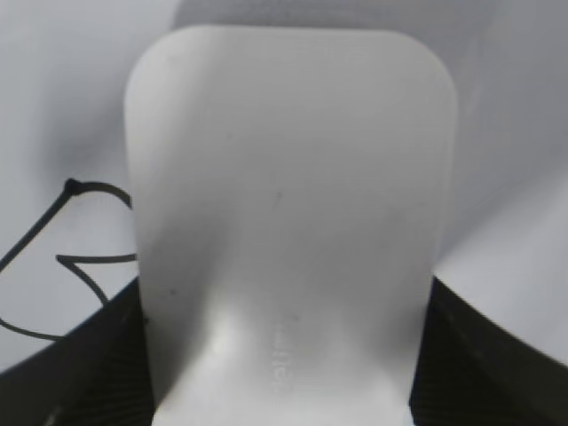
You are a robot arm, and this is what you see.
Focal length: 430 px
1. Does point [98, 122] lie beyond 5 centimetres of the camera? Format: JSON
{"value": true}
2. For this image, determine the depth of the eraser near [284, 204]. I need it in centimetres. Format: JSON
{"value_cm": 8.2}
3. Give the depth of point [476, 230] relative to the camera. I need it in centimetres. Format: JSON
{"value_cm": 12.7}
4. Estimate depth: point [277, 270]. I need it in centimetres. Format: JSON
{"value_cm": 8.6}
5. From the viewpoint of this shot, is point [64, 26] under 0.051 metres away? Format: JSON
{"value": false}
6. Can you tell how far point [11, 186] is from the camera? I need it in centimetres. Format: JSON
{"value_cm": 12.4}
